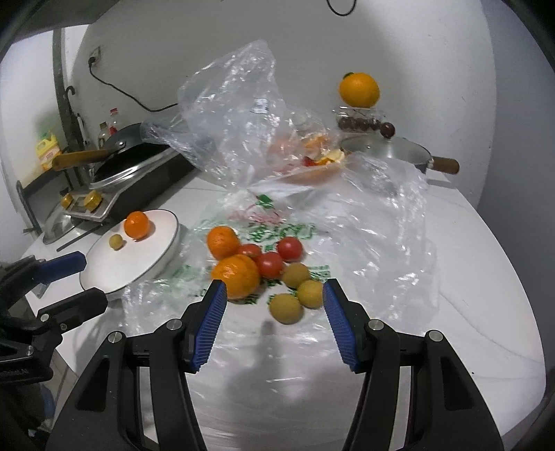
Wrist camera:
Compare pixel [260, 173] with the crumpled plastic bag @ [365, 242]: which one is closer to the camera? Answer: The crumpled plastic bag @ [365, 242] is closest.
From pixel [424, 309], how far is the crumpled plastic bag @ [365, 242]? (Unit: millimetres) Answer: About 95 millimetres, straight-line.
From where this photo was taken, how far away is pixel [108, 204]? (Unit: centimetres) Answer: Approximately 27.5 centimetres.
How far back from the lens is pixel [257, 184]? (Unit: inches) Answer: That's 10.5 inches.
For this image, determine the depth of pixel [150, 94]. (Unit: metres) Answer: Looks like 0.578 metres.
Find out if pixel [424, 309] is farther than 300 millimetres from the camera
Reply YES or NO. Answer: NO
